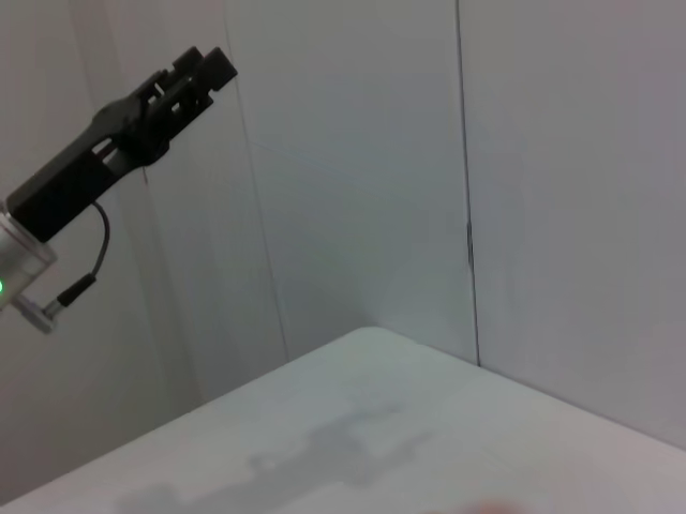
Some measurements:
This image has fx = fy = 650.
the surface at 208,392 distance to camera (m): 1.324
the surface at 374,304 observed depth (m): 0.811
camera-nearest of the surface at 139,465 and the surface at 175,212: surface at 139,465
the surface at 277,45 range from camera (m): 0.805
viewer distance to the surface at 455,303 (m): 0.702
